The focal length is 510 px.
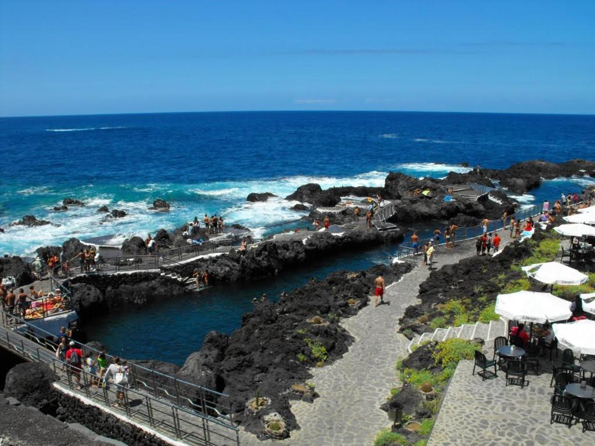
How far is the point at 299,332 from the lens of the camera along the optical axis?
23.1 metres

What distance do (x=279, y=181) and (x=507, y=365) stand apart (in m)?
62.8

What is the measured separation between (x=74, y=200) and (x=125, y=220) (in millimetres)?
12964

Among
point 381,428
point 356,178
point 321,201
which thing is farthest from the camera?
point 356,178

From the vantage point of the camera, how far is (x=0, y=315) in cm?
2425

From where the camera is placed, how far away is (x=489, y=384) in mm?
15891

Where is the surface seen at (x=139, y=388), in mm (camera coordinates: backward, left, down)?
(-18438, 5688, 5938)

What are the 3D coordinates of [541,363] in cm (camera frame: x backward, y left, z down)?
(-1683, -799, 460)

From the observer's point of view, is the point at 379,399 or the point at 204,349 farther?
the point at 204,349

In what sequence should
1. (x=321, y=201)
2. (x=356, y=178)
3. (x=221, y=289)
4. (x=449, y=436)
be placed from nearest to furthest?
(x=449, y=436) → (x=221, y=289) → (x=321, y=201) → (x=356, y=178)

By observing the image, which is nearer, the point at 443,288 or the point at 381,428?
the point at 381,428

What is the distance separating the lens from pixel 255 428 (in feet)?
53.3

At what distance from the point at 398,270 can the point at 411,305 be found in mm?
6812

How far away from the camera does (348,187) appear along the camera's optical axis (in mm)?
63531

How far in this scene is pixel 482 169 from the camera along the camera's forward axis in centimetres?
7581

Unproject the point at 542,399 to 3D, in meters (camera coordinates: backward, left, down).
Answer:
(-14.83, -7.08, 5.09)

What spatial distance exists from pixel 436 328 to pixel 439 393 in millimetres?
6450

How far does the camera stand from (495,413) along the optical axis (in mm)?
14289

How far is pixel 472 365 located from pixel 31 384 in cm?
1532

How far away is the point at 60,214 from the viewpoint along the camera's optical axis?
178 ft

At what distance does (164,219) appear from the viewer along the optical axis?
2047 inches

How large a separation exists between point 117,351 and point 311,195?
3622cm

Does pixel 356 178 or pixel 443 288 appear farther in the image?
pixel 356 178
